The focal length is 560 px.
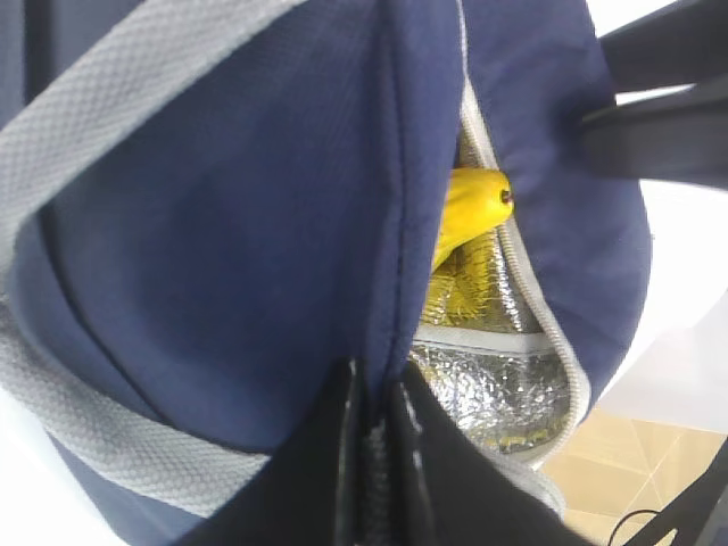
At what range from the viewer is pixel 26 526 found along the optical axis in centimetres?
22.4

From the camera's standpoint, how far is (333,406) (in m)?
0.094

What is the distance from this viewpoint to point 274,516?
66mm

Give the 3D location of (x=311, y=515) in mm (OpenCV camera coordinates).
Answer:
(-6, 31, 66)

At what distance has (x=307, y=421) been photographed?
9.1cm

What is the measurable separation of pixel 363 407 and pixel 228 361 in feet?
0.133

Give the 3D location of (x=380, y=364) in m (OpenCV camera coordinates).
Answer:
(0.003, 0.022, 0.112)

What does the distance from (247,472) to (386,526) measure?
1.83 inches

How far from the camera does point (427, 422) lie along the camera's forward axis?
3.54 inches

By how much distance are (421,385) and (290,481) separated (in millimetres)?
36

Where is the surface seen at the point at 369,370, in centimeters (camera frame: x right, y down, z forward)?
(0.1, 2.3, 11.1)

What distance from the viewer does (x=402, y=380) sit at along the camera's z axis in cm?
10.5

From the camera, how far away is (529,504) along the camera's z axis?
6.9cm

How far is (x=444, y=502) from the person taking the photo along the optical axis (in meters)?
0.069

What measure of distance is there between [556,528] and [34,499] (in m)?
0.235

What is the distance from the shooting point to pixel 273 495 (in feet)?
0.231
